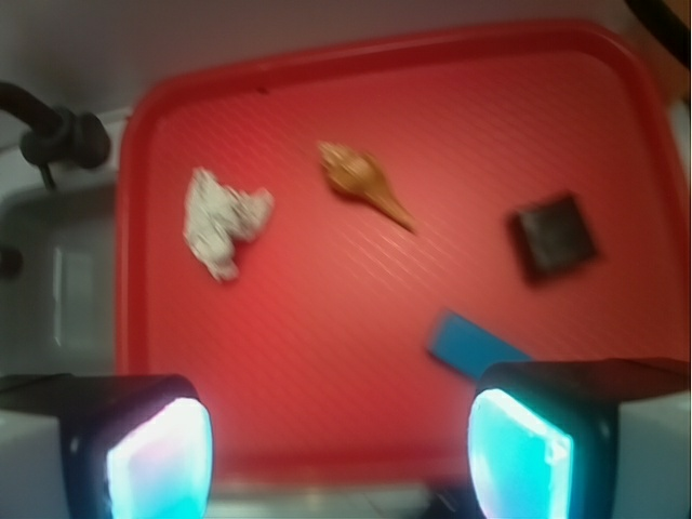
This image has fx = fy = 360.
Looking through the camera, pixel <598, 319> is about 8.9 in away.
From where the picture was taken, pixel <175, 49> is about 10.3 in away.
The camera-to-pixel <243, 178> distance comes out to 10.9 in.
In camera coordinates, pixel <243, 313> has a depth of 10.3 in.
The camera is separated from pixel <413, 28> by 10.4 in.
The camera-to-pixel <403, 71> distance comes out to 10.8 in.
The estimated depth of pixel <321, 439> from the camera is 9.4 in.
